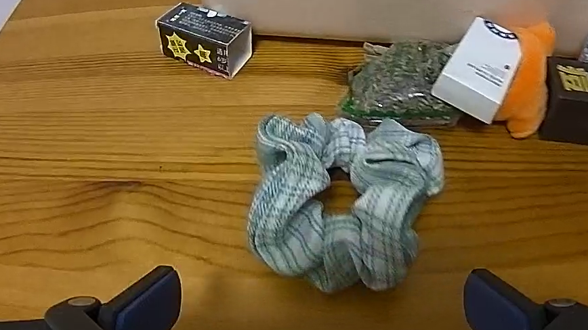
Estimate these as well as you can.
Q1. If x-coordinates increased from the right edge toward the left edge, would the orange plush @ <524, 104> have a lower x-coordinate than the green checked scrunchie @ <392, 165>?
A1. yes

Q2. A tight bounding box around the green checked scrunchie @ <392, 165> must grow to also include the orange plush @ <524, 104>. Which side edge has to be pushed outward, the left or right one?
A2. right

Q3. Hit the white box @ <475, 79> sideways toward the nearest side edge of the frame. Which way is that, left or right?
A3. right

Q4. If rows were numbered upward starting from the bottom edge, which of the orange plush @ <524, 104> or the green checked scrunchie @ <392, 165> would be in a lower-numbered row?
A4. the green checked scrunchie

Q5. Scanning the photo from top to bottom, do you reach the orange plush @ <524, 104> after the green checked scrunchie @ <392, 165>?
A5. no

